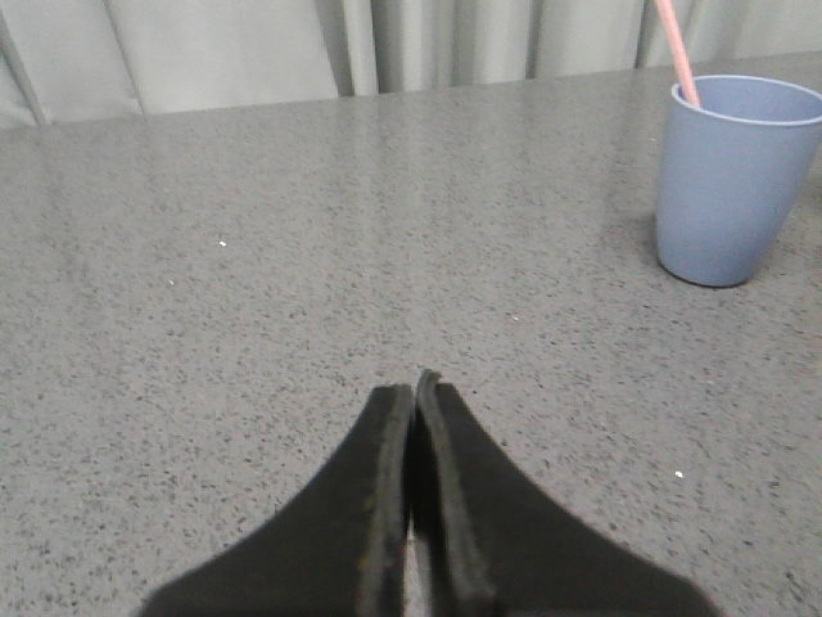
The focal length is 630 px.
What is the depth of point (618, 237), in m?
0.423
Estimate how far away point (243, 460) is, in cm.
27.2
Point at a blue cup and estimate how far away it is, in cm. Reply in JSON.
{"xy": [737, 154], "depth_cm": 31.7}
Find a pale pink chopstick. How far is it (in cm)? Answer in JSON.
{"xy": [683, 70], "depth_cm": 34.6}
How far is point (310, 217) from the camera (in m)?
0.451
